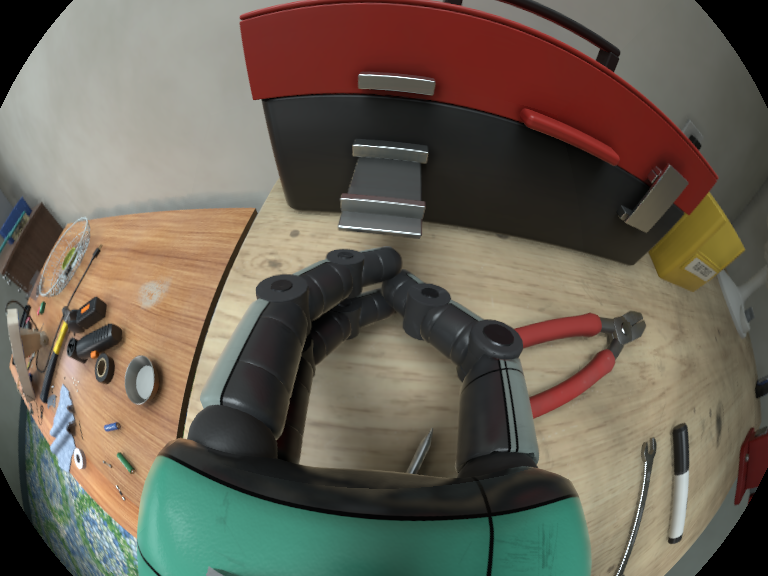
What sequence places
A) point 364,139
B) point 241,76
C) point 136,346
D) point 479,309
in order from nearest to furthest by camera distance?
point 364,139
point 479,309
point 241,76
point 136,346

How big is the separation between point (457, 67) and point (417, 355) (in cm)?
15.1

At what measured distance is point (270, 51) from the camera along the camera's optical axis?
0.079 m

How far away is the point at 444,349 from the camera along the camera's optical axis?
0.299 ft

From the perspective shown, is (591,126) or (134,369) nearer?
(591,126)

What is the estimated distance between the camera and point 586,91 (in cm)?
7.4

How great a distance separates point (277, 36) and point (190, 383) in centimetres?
46.4

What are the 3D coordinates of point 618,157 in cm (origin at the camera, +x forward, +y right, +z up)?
(9.0, 13.6, 7.6)

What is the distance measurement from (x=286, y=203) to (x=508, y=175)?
166 mm

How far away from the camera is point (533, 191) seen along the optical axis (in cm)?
14.2

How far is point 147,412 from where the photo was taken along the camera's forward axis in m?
0.270

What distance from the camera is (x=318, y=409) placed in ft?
0.387

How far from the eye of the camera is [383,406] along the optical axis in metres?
0.121

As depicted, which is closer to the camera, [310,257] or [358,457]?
[358,457]

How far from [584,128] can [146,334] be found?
25.70 inches

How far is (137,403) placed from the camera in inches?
9.99

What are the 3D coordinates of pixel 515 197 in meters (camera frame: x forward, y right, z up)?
(0.149, 0.089, 0.061)

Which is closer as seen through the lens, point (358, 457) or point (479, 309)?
point (358, 457)

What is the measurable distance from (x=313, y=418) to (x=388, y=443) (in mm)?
40

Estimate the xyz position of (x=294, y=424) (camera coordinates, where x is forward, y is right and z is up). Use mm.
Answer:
(63, -26, -39)

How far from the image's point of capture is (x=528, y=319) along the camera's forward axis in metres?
0.150

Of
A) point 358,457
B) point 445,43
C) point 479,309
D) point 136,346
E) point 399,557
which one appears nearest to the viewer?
point 399,557

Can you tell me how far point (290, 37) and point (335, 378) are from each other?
0.176 m
